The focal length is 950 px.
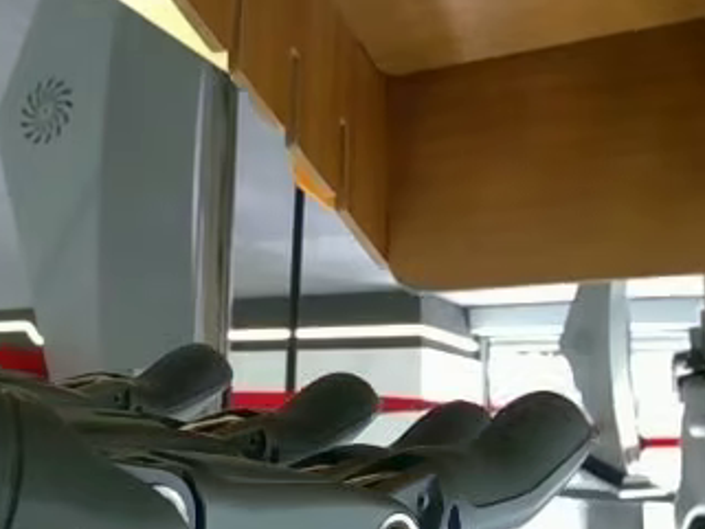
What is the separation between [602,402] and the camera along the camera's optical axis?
3.36 meters

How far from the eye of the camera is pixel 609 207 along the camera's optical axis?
22.4cm

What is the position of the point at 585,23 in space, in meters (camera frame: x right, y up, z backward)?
(0.056, 0.059, -0.229)

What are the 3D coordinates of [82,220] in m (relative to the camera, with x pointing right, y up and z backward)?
(-0.333, 0.054, -1.146)

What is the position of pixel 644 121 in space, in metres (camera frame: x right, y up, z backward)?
(0.068, 0.034, -0.224)

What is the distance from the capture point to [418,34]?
24.1 cm

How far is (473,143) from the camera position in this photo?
243 millimetres

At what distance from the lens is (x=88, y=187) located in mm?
1150

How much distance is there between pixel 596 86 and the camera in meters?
0.23

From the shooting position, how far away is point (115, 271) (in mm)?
1150

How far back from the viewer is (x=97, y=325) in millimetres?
1113

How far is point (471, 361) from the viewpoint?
5.69 meters
